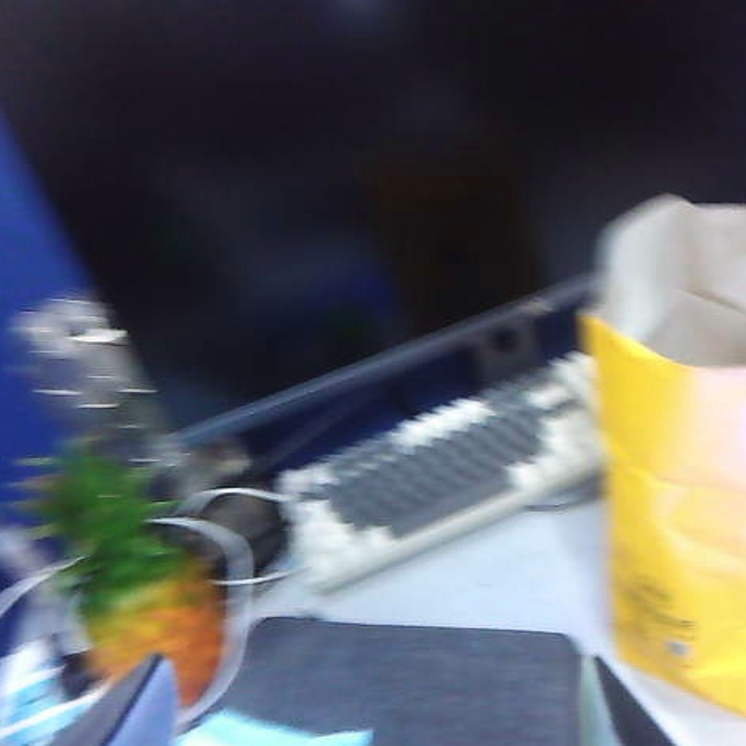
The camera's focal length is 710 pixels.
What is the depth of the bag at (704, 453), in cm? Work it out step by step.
True size ≈ 29.4 cm
Edge pixels: (696, 691), (713, 207)
Size in the image = √((713 - 696)² + (691 - 207)²) = 484 px
Depth = focal length · true size / size in the image = 710 · 29.4 / 484 = 43.1 cm
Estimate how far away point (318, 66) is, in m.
0.461
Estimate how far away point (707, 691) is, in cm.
44.2
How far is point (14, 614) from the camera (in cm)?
65.1
